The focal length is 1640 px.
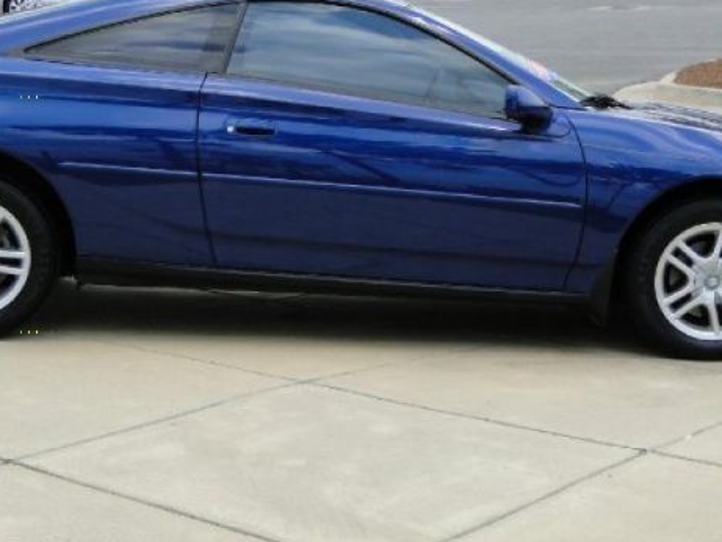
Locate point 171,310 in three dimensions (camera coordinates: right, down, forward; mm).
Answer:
(-898, 189, 7774)

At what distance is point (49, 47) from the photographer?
7.10 meters

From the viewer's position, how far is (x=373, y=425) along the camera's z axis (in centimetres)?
585

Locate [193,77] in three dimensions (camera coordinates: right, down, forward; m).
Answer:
(-0.71, -0.82, 6.97)

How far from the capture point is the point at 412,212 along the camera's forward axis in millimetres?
6819

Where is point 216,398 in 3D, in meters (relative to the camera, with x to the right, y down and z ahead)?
(-0.54, 0.48, 6.18)

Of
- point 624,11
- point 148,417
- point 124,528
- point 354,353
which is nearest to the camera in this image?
point 124,528

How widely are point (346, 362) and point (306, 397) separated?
599mm

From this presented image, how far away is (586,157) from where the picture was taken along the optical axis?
22.3 ft

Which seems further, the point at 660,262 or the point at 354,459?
the point at 660,262

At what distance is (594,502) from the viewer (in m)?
5.07

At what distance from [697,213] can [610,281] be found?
0.45 meters

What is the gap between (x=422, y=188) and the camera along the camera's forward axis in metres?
6.81

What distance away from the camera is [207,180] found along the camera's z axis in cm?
684

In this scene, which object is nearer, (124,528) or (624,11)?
(124,528)

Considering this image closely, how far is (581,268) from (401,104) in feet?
3.35

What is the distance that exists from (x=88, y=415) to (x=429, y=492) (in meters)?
1.44

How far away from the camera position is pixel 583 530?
483 centimetres

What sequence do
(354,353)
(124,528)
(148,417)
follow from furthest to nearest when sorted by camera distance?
(354,353) → (148,417) → (124,528)

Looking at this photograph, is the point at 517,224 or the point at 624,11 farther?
the point at 624,11

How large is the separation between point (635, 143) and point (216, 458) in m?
2.41

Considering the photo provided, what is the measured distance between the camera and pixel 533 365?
22.2ft

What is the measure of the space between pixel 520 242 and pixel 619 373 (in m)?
0.67
